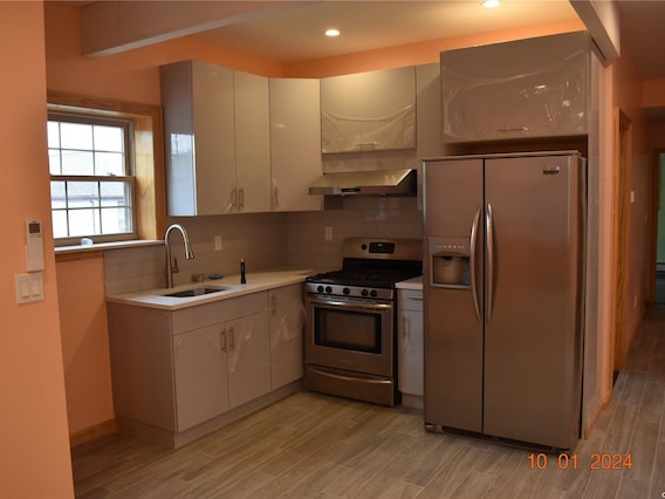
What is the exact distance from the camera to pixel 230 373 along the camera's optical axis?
12.6 feet

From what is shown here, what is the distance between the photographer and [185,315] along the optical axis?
3512mm

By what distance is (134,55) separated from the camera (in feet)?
12.7

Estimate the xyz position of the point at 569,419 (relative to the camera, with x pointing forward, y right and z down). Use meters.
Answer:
(3.34, 1.33, 0.96)

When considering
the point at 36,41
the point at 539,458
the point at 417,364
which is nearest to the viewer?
the point at 36,41

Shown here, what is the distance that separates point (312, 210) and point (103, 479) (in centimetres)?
244

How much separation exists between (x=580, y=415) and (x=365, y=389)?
1.42 m

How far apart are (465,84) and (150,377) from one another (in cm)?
268

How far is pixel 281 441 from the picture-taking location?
3.66 meters

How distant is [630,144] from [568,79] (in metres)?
2.09

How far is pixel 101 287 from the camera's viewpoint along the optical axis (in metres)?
3.71

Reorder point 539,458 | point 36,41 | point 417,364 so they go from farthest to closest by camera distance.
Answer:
point 417,364 > point 539,458 > point 36,41

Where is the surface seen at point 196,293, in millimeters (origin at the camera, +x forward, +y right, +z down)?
(4053, -935, 301)

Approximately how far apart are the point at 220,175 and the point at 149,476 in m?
1.98

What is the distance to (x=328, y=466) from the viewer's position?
10.9 ft

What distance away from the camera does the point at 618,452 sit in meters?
3.40

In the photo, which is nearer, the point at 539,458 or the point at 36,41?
the point at 36,41

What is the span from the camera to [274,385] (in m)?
4.25

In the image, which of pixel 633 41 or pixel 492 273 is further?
pixel 633 41

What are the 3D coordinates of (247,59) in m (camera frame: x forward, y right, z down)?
(4.80, -0.69, -1.54)

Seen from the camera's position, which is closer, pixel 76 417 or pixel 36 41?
pixel 36 41

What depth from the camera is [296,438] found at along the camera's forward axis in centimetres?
369

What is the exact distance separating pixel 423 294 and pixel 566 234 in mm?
957
